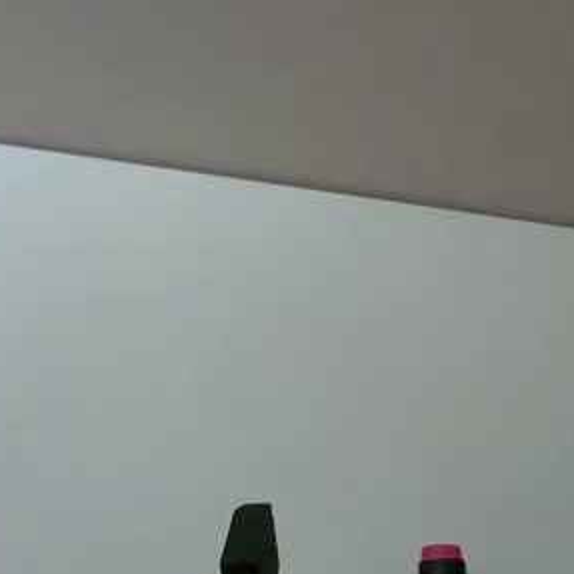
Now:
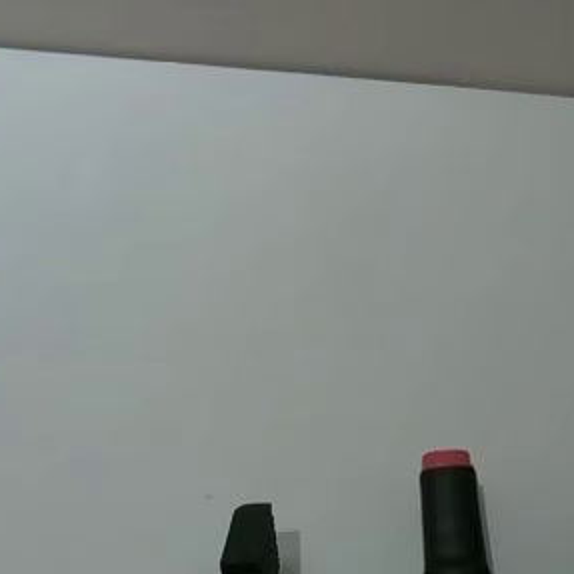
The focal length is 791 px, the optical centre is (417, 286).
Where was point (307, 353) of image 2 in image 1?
[326, 444]
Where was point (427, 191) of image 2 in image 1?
[434, 303]
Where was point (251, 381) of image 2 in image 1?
[277, 467]
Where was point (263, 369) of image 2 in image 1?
[288, 457]
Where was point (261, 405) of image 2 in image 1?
[285, 489]
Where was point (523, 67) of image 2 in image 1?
[521, 195]
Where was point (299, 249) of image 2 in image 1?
[322, 350]
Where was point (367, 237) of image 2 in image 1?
[381, 342]
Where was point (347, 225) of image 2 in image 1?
[364, 330]
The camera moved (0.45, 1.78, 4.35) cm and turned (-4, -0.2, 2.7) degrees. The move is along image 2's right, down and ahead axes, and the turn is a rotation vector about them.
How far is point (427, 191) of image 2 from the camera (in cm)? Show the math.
Same point in image 1: (434, 303)
Lens distortion: small
With the camera's turn undone = (434, 303) rotated by (4, 0.2, -2.7) degrees = (436, 247)
Disparity in y = 247 - 191 = 56 px
Pixels from centre = 247 - 286 = -39 px
Depth = (focal length · move down - pixels from centre · move ahead) / disparity = (791 · 1.78 - (-39) · 4.35) / 56 = (1407.98 - (-169.65)) / 56 = 1577.63 / 56 = 28.2 cm
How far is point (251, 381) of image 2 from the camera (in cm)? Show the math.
Same point in image 1: (277, 467)
Lens distortion: small
With the camera's turn undone = (277, 467) rotated by (4, 0.2, -2.7) degrees = (289, 416)
Disparity in x = 289 - 251 = 38 px
Pixels from centre = 289 - 417 = -128 px
Depth = (focal length · move right - pixels from centre · move ahead) / disparity = (791 · 0.45 - (-128) · 4.35) / 38 = (355.95 - (-556.8)) / 38 = 912.75 / 38 = 24.0 cm
